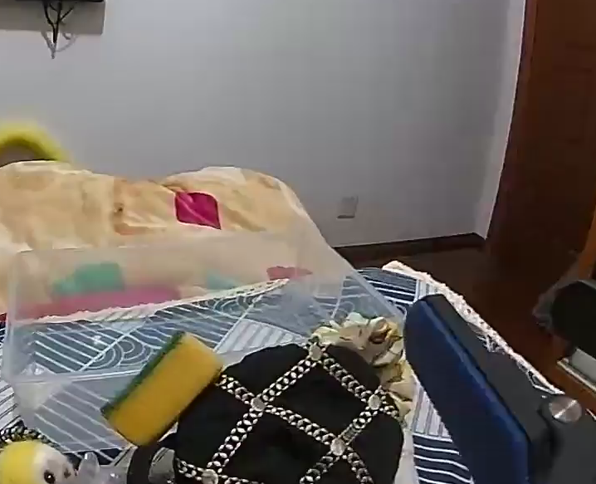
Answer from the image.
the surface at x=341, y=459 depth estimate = 0.25 m
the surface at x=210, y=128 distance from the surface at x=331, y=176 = 0.55 m
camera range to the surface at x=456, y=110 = 2.22 m
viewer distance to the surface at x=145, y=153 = 1.63 m
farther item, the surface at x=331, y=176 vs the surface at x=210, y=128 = The surface at x=331, y=176
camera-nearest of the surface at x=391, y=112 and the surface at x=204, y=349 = The surface at x=204, y=349
